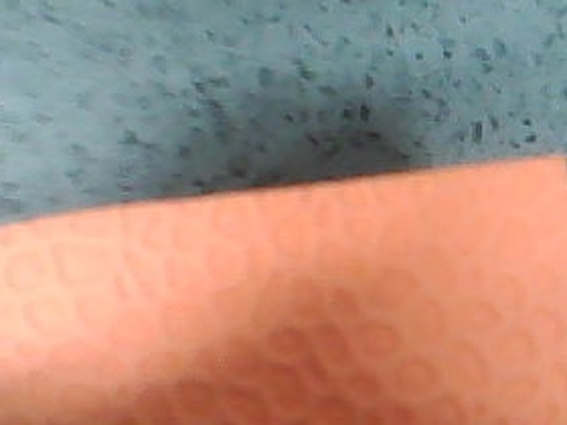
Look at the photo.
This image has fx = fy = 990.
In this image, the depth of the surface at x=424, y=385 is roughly 3.6 inches.
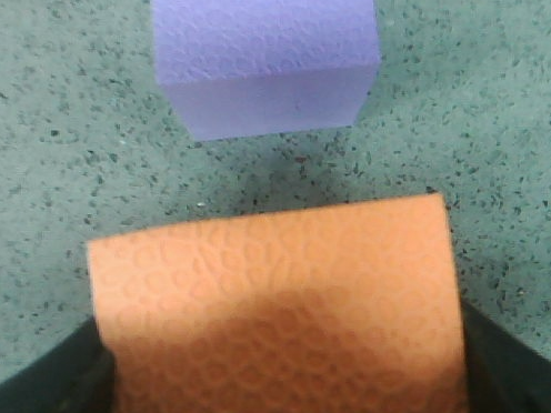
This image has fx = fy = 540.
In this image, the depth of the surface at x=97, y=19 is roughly 8.3 inches.
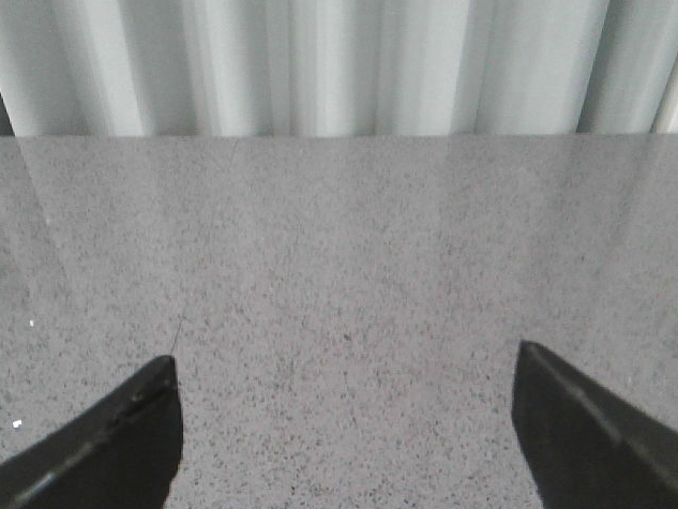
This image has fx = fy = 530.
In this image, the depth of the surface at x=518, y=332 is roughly 15.4 inches.
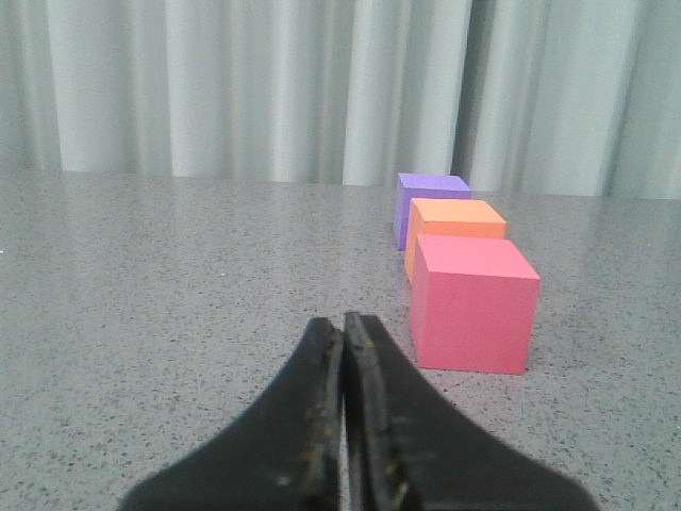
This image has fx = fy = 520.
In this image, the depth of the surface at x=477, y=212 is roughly 15.4 inches.
